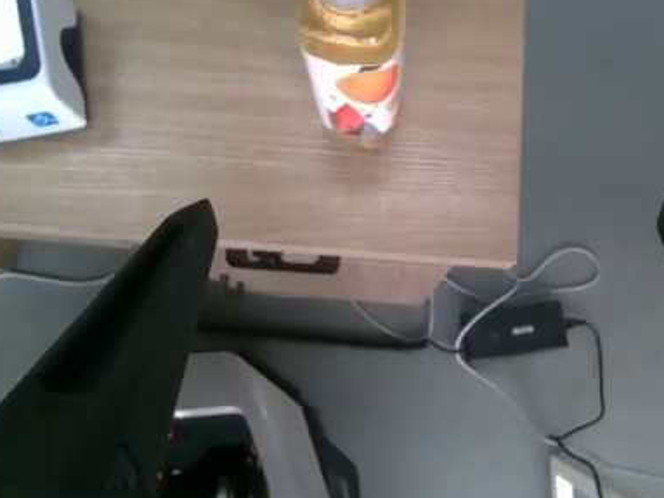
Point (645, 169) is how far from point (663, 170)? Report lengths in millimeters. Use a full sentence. From point (663, 170) to point (645, 169) it is 39 mm.
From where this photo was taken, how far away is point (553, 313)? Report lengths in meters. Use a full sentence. From the lens, point (553, 313) is about 1.064 m away.
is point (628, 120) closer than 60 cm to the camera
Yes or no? No
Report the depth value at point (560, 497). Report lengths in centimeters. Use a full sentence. Looking through the camera, point (560, 497) is about 106.4 cm away.
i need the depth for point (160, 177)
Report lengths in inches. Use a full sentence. The camera is separated from point (160, 177) by 18.1 in.
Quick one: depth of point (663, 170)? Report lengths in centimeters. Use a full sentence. Point (663, 170) lies at roughly 117.1 cm from the camera.
